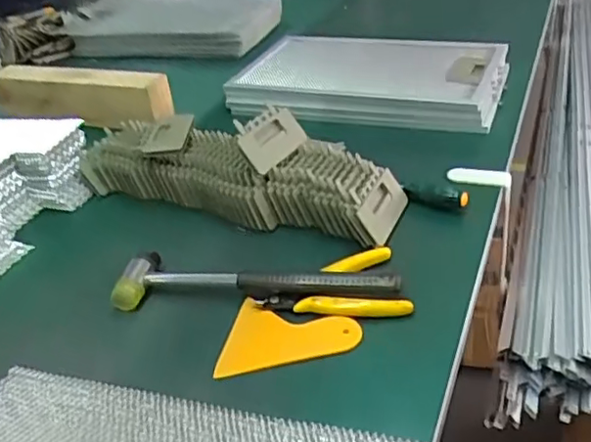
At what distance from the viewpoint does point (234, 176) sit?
59.1 centimetres

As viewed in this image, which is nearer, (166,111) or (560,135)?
(166,111)

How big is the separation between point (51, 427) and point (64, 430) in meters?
0.010

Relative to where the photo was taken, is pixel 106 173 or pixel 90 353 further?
pixel 106 173

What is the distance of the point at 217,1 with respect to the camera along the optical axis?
1.180 m

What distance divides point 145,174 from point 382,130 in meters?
0.294

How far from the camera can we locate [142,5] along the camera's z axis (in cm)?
127.4

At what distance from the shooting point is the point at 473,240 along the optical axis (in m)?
0.594

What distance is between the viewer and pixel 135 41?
113.8cm

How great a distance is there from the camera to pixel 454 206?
0.577 metres

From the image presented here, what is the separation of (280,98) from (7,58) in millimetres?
563

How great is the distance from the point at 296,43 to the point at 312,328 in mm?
625

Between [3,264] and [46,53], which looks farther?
[46,53]

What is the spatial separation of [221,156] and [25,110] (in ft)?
1.324

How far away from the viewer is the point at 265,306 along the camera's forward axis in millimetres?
502

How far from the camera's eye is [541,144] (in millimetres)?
926

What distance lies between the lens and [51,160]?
65.5cm

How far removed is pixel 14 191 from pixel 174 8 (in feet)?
2.376

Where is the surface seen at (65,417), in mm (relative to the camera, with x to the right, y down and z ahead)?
(-158, 134, 425)

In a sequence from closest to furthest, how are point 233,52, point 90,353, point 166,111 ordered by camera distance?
point 90,353 < point 166,111 < point 233,52

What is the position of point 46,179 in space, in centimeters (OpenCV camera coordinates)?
(-26.3, -4.4, 65.6)

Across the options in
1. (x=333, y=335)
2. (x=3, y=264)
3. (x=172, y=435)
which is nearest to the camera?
(x=172, y=435)

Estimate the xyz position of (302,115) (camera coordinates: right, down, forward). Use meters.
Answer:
(0.009, -0.136, 0.800)
